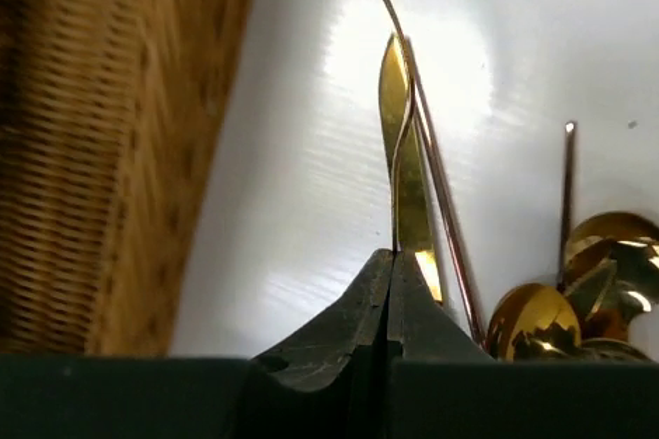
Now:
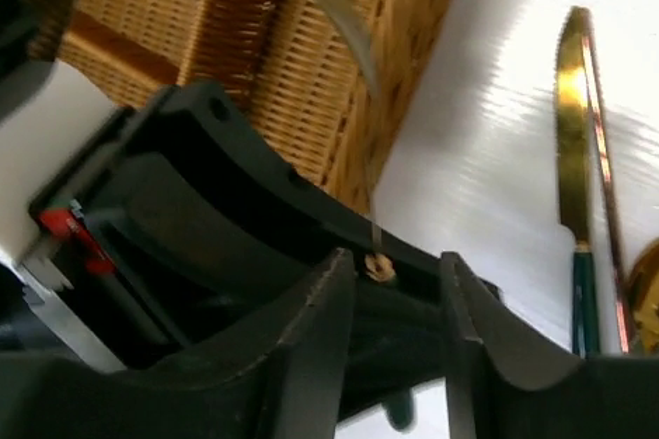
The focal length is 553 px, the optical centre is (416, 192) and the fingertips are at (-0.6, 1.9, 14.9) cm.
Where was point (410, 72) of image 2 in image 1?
[205, 121]
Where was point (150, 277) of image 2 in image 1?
out of view
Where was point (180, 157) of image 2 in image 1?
out of view
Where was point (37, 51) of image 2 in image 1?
out of view
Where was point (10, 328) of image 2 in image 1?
out of view
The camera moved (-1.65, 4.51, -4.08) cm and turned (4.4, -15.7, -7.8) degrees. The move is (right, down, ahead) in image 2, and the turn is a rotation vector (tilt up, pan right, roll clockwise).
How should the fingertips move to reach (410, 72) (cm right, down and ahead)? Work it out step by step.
Same point in image 1: (205, 121)
Lens distortion: small
With the camera's turn undone = (205, 121) rotated by (-4.4, 15.7, 7.8) degrees = (374, 151)
Parallax in y = 151 - 72 = 79 px
Pixels from centre = 151 - 192 = -41 px
Depth = (focal length · move down - pixels from centre · move ahead) / parallax = (553 · 4.51 - (-41) · (-4.08)) / 79 = (2494.03 - 167.28) / 79 = 2326.75 / 79 = 29.5 cm
Right of the camera = (x - centre x) · depth / focal length = (410 - 416) · 29.5 / 553 = -0.3 cm
Down from the camera = (y - centre y) · depth / focal length = (72 - 192) · 29.5 / 553 = -6.4 cm
Offset = (right, down, depth) - fingertips = (-0.3, -6.4, 29.5) - (-0.6, 1.9, 14.9) = (0.3, -8.3, 14.6) cm
Between the fingers? no
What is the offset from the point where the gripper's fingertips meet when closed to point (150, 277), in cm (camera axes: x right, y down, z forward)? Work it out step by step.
Same point in image 1: out of view, so can't triangulate
Depth by eye ≈ 13.0 cm
Right of the camera = (x - centre x) · depth / focal length = (150 - 416) · 13.0 / 553 = -6.3 cm
Down from the camera = (y - centre y) · depth / focal length = (277 - 192) · 13.0 / 553 = 2.0 cm
Offset = (right, down, depth) - fingertips = (-6.3, 2.0, 13.0) - (-0.6, 1.9, 14.9) = (-5.7, 0.1, -1.9) cm
Between the fingers? no
